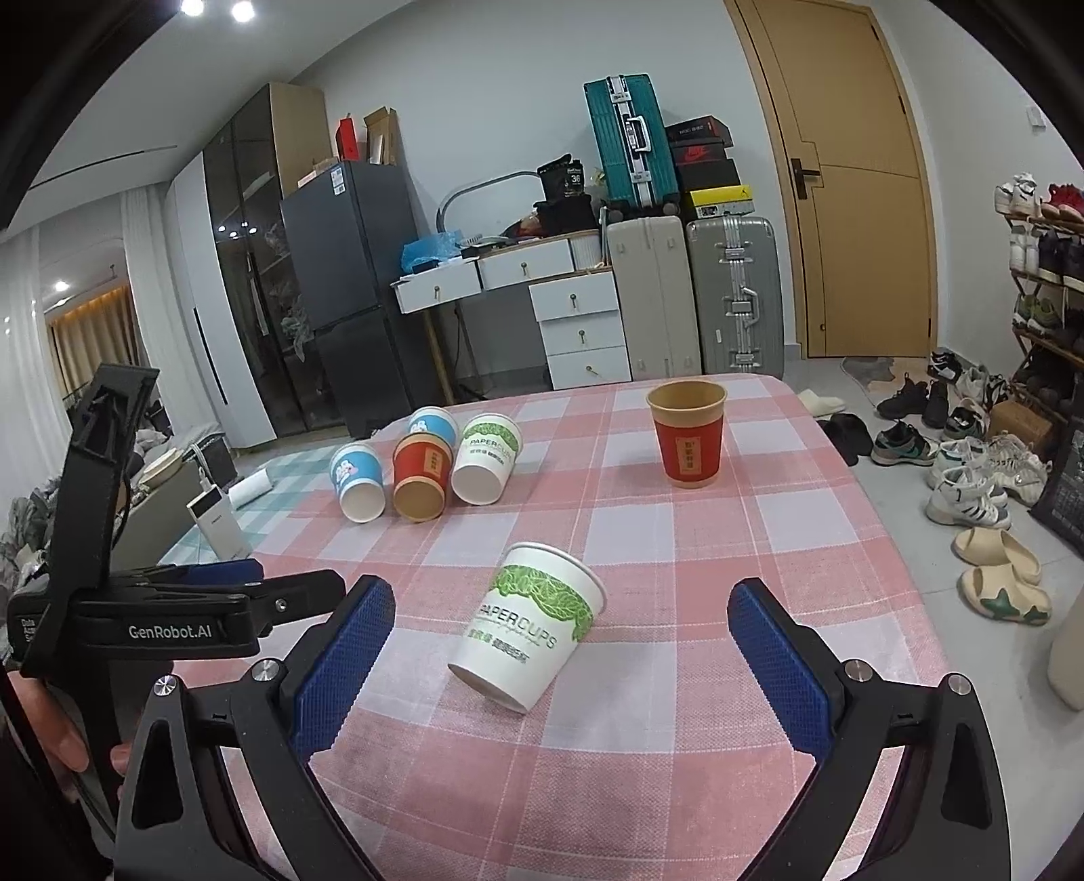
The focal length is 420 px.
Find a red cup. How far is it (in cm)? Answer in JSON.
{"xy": [698, 438], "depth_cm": 35.0}
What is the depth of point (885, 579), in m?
0.226
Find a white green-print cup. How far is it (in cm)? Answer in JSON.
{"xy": [543, 600], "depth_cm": 21.9}
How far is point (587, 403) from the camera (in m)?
0.626
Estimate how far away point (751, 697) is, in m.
0.191
